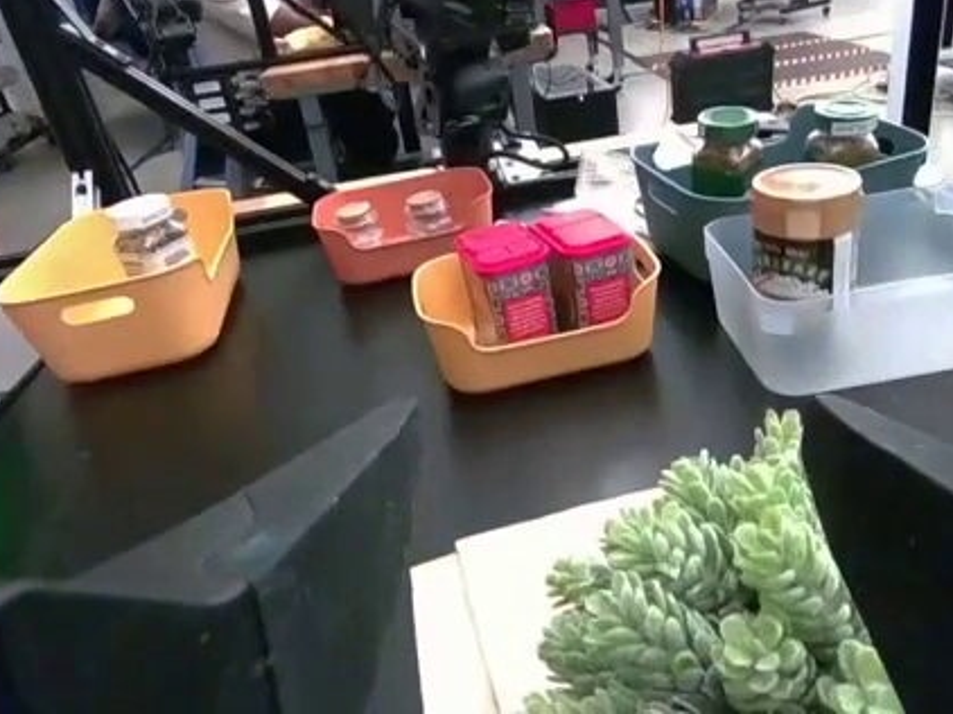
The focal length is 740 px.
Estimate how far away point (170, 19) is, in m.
2.033
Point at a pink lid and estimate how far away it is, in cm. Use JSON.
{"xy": [502, 249], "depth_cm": 45.6}
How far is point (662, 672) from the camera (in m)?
0.148
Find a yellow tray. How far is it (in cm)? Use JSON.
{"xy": [482, 367], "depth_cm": 44.9}
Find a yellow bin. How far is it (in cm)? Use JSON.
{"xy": [109, 321], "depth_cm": 52.0}
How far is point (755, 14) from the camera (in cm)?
470.2
